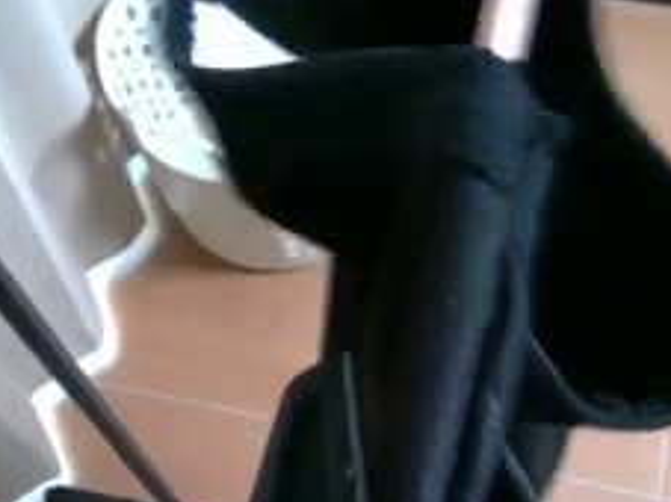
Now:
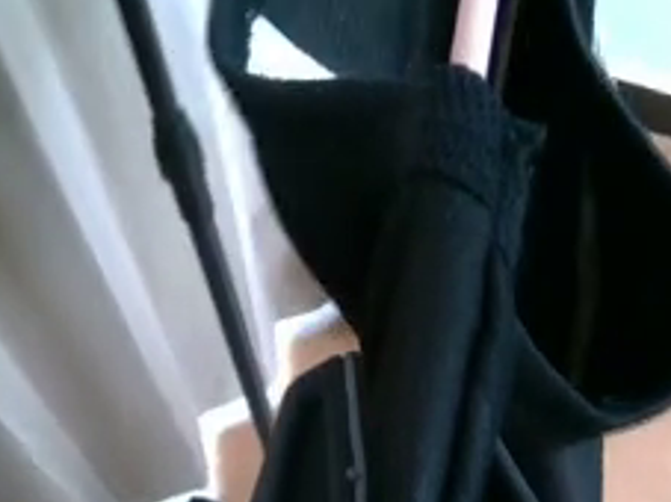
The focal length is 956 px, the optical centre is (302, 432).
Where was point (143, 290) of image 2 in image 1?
out of view
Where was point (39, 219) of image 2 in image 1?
out of view
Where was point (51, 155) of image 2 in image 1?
out of view
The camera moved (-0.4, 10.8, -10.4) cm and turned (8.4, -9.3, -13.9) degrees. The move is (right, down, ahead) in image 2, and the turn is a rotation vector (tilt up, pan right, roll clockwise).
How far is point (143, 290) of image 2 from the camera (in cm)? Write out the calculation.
In image 1: out of view, so can't triangulate
Depth ≈ 110.2 cm
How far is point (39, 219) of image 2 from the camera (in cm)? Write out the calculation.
In image 1: out of view, so can't triangulate
Depth ≈ 89.0 cm
